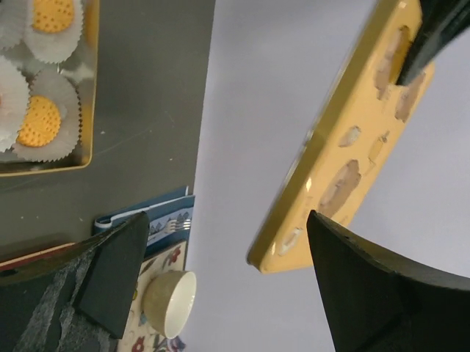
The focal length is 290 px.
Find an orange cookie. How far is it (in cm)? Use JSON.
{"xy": [41, 125], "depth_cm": 27.2}
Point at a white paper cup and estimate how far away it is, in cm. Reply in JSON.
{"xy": [169, 296], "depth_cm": 47.1}
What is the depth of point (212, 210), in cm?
69.8
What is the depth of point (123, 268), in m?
0.113
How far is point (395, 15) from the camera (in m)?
0.154
